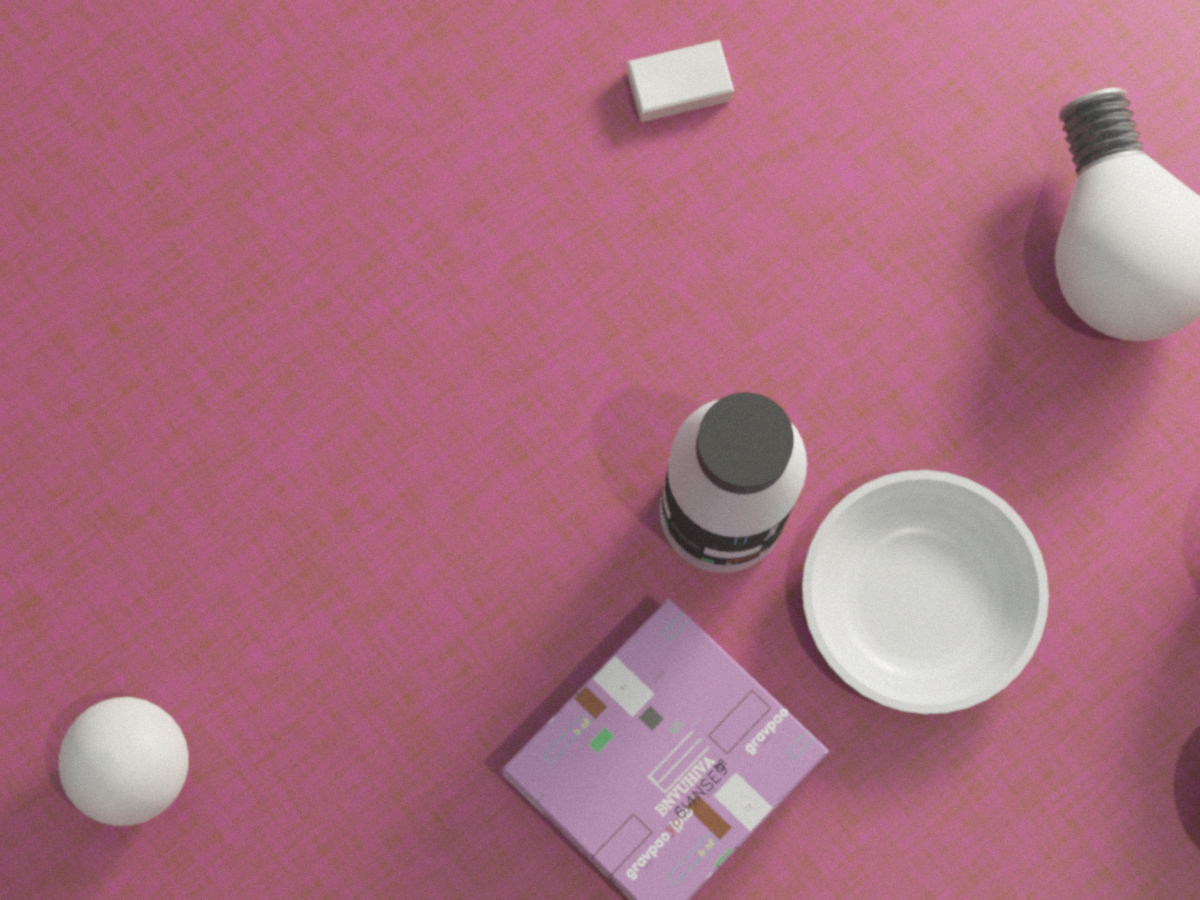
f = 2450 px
Please compute the straight-line distance between the block at pixel 680,81 and the bowl at pixel 925,591.
Options: 21 cm | 12 cm | 35 cm
21 cm

Judging from the image, how far is the bottle at pixel 731,482 from the box at pixel 664,760?
Options: 22 cm | 12 cm
12 cm

How far apart, point to point, are the spot at 128,783 and the spot at 553,804?
Options: 29 cm | 7 cm | 3 cm | 14 cm
14 cm

camera to the block at pixel 680,81 distance pls
Options: 44 cm | 22 cm | 11 cm | 89 cm
89 cm

Let me know the depth of the box at pixel 664,760.
Options: 116 cm | 82 cm
82 cm

How far is the bottle at pixel 731,482 from where the picture was taken?
Options: 75 cm | 38 cm | 149 cm
75 cm

In this picture, how far from the camera is the bowl at pixel 925,591?
Options: 50 cm | 29 cm | 86 cm
86 cm

From the camera, how far is the spot at 605,567?
Options: 86 cm | 174 cm
86 cm

